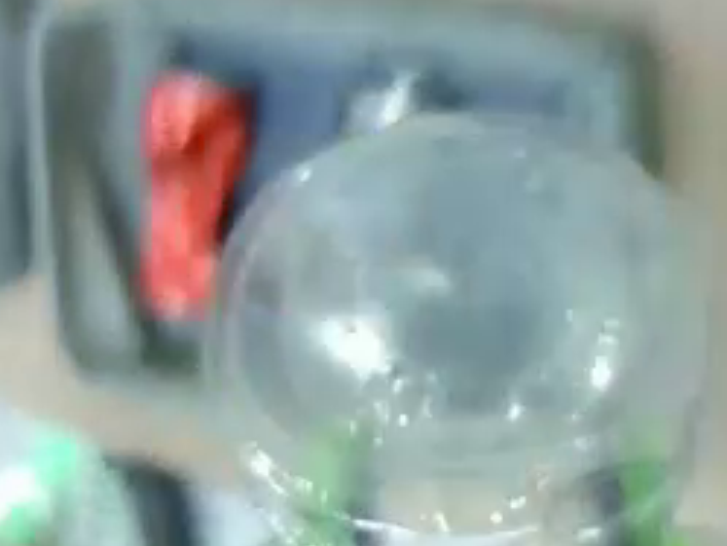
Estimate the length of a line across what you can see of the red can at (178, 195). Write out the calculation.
Physical size ≈ 4.6 cm
Edges: (148, 194), (235, 198)
Apparent size = sqrt((235 - 148)^2 + (198 - 194)^2) = 87 px
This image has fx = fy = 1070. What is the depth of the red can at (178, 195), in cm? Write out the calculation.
Distance from the camera = focal length * physical size / apparent size = 1070 * 4.6 / 87 = 56.6 cm
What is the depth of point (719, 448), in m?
0.522
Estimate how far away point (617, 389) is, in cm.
10.3
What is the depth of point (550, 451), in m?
0.101
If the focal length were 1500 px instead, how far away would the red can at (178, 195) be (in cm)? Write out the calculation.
Distance from the camera = focal length * physical size / apparent size = 1500 * 4.6 / 87 = 79.3 cm
